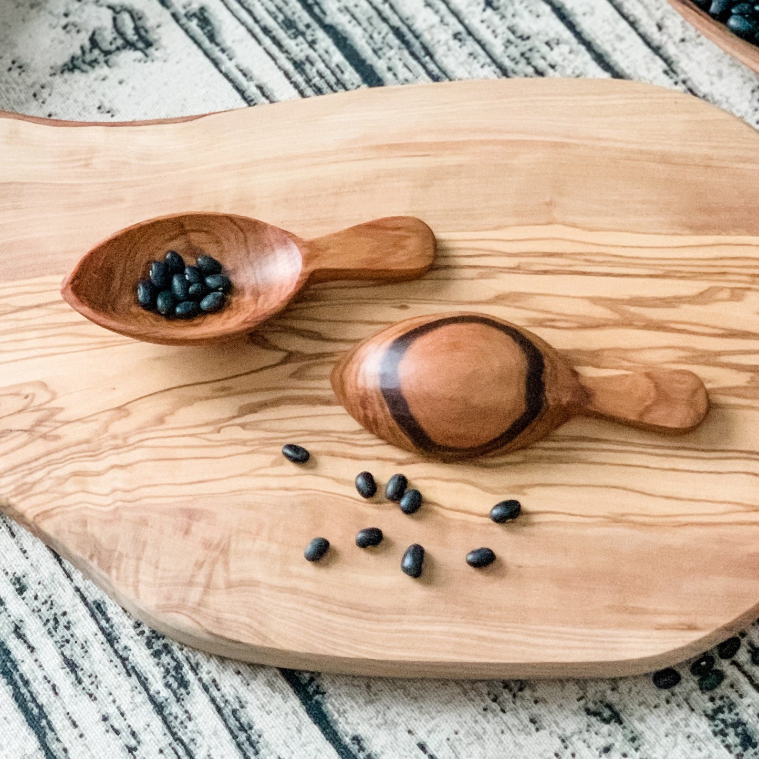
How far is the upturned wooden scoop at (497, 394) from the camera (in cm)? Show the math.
Edges: (333, 385), (706, 387)
Real span ≈ 13.0 cm
Apparent span = √((706 - 333)² + (387 - 385)²) = 373 px
Focal length ≈ 1470 px
Distance = focal length · real span / apparent span = 1470 · 13.0 / 373 = 51.2 cm
